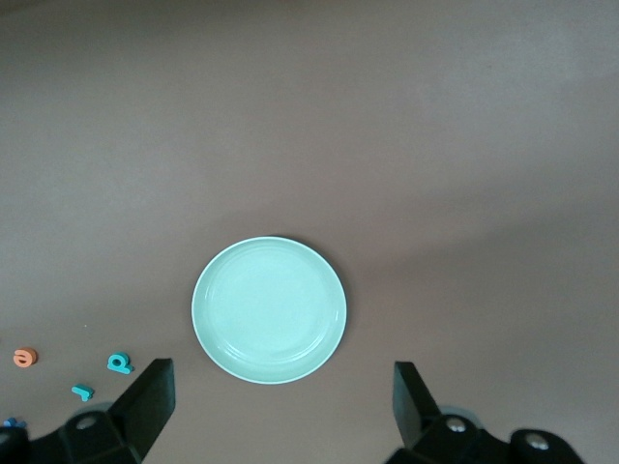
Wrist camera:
Left or right: which way must the jaws travel to line up with the green plate seen at (270, 308)?
left
How much reach is still needed along the approach axis to get level with the green plate seen at (270, 308), in inches? Leave out the unit.
13.0
